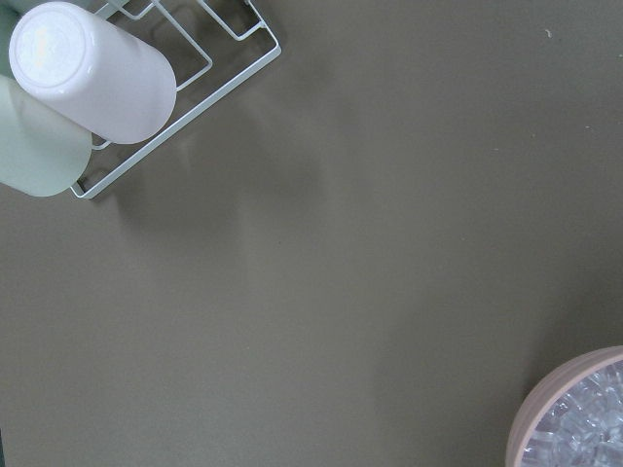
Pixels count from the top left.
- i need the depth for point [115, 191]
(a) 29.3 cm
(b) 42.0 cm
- b
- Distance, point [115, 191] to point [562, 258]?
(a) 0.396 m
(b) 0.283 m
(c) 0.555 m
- a
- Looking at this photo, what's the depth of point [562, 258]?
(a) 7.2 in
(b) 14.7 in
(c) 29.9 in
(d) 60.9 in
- b
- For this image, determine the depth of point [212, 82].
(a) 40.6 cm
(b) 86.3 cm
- a
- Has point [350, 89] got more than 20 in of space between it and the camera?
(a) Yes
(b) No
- b
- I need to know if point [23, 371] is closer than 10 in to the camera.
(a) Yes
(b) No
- b
